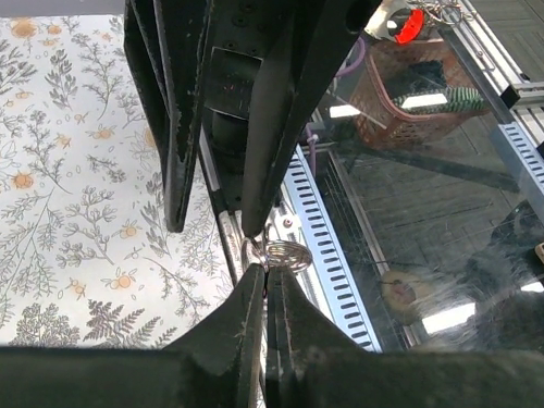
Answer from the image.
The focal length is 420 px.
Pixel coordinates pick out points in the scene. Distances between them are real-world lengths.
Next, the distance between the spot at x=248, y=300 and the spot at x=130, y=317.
They're about 0.347 m apart.
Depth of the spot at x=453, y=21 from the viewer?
It's roughly 0.803 m from the lens.
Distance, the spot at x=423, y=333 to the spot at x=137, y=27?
0.425 m or so.
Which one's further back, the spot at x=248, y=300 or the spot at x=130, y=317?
The spot at x=130, y=317 is more distant.
